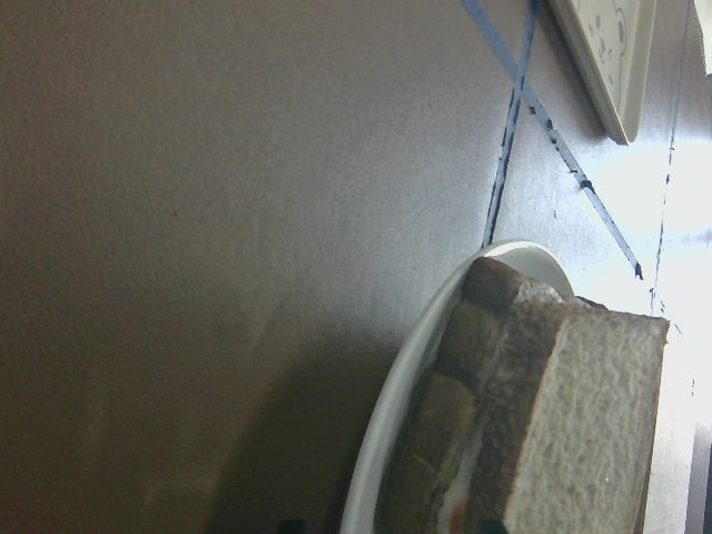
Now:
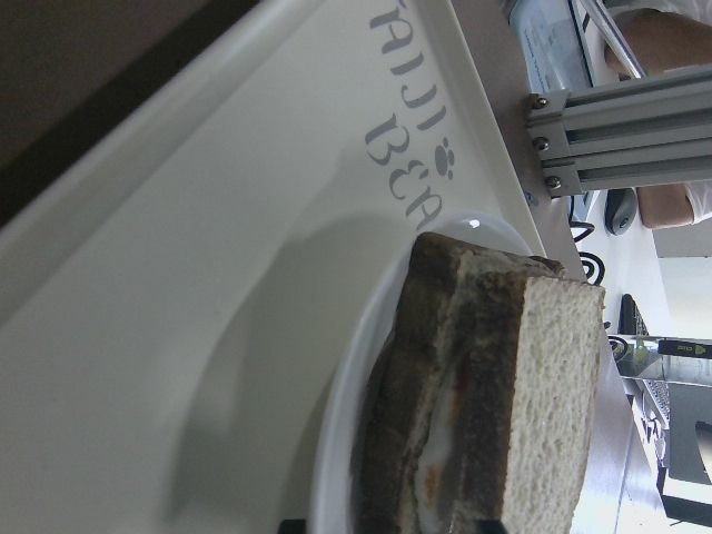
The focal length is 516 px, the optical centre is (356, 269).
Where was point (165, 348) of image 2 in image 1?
out of view
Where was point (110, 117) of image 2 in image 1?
out of view
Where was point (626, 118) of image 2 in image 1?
out of view
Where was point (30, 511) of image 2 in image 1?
out of view
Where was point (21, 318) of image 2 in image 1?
out of view
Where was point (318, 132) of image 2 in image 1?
out of view
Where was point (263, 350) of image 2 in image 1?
out of view
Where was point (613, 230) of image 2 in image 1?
out of view
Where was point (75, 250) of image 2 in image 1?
out of view
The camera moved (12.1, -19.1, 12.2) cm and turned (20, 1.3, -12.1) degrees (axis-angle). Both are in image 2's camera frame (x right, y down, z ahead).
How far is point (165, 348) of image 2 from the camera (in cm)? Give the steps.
Match in image 1: out of view, so can't triangulate
Estimated depth ≈ 13.9 cm
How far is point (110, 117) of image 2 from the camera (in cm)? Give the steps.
Match in image 1: out of view, so can't triangulate
Estimated depth ≈ 12.9 cm
